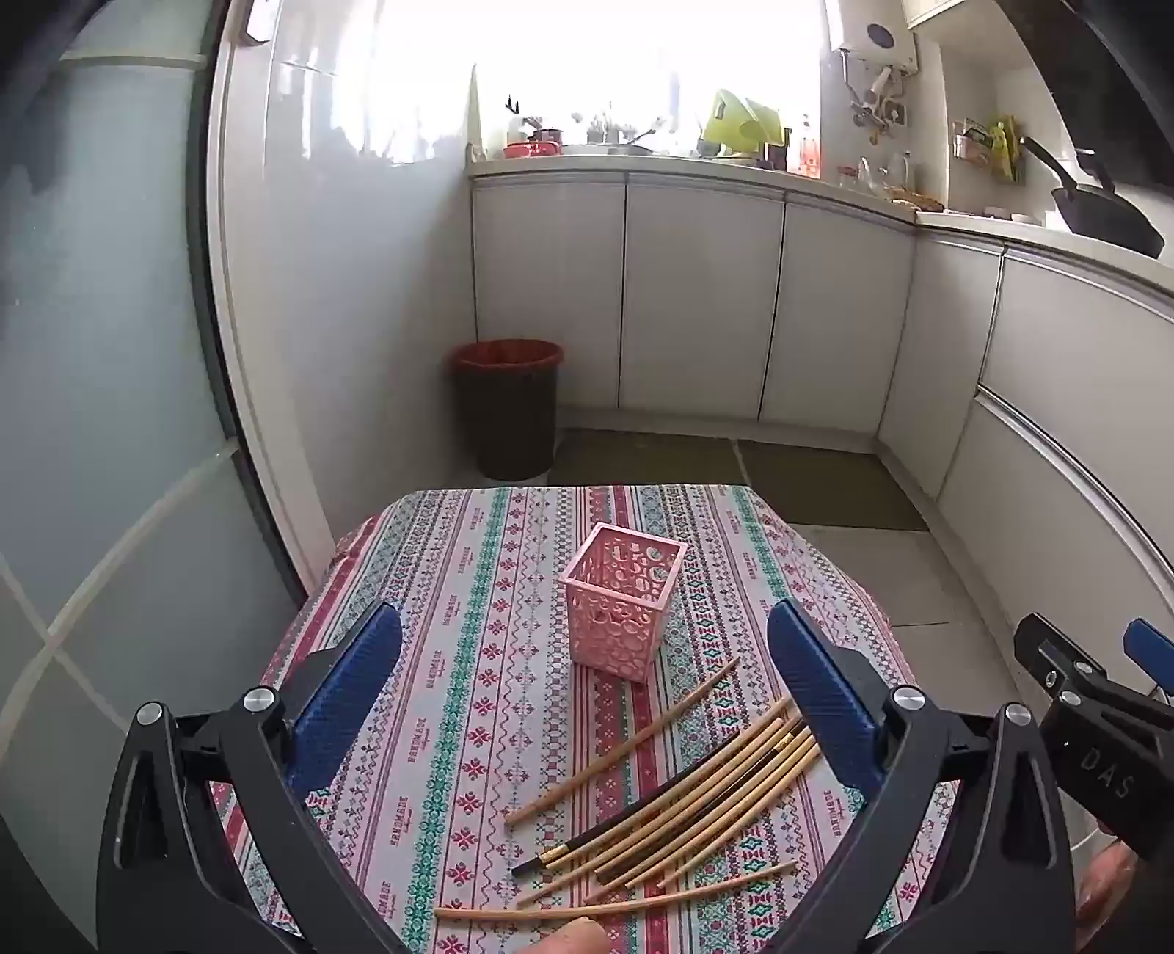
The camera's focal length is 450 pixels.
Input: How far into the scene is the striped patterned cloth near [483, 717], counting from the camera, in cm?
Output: Roughly 31.4 centimeters.
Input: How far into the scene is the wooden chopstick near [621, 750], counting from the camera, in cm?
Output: Roughly 28.9 centimeters.
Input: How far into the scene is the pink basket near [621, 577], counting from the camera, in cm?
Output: Roughly 38.0 centimeters.
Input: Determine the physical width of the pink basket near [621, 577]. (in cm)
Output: I'd say 7.5 centimeters.
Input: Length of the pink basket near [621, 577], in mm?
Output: It comes to about 118 millimeters.
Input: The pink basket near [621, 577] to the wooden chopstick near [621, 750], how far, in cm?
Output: I'd say 14.6 centimeters.
